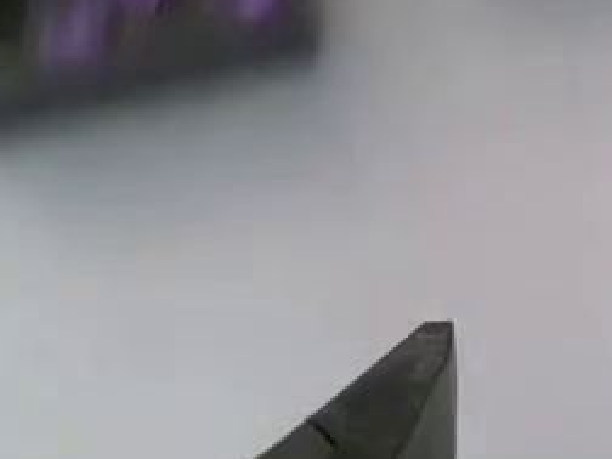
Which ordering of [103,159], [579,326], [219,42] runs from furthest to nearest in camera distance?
1. [103,159]
2. [219,42]
3. [579,326]

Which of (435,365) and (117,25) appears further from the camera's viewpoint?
(117,25)

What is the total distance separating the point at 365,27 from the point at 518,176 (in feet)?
0.230

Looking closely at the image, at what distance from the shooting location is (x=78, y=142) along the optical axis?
280 millimetres

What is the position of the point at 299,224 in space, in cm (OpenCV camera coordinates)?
(-0.1, -0.1, 24.4)

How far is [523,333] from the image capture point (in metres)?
0.211

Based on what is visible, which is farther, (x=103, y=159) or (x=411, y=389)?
(x=103, y=159)

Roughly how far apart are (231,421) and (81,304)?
2.48 inches

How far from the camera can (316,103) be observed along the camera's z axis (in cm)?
25.1

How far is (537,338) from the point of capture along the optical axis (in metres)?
0.209

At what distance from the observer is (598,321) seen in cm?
20.4

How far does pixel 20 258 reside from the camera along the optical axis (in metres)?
0.277

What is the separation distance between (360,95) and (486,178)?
4.8cm

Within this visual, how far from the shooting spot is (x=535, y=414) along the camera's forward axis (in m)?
0.205

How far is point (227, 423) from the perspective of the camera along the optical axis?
238 mm

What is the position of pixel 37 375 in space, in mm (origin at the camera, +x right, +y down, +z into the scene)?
(-79, 45, 265)

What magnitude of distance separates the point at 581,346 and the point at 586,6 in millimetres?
102

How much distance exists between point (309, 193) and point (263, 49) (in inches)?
1.81

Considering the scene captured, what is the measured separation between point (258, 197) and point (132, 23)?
7.6cm

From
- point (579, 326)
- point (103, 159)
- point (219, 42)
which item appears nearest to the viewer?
point (579, 326)

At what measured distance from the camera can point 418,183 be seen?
233 millimetres

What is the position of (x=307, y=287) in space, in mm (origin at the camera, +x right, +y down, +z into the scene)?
(1, 17, 238)

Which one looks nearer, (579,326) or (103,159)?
(579,326)
